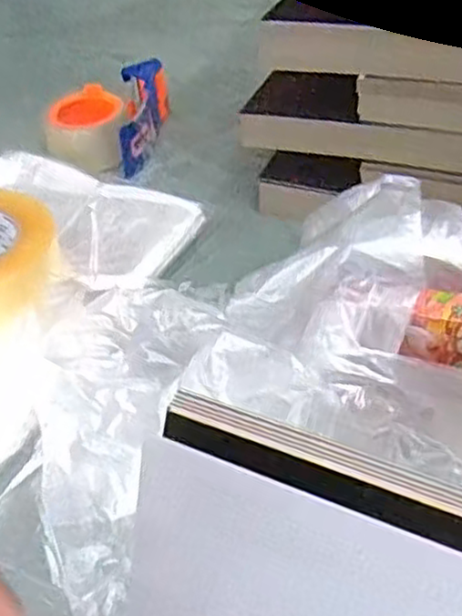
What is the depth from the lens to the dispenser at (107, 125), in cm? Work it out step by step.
Opposite edges: (45, 117), (168, 117)
True size across the view ~ 13.1 cm
Apparent size = 168 - 45 = 123 px
Focal length ~ 720 px
Depth = focal length * true size / apparent size = 720 * 13.1 / 123 = 76.7 cm
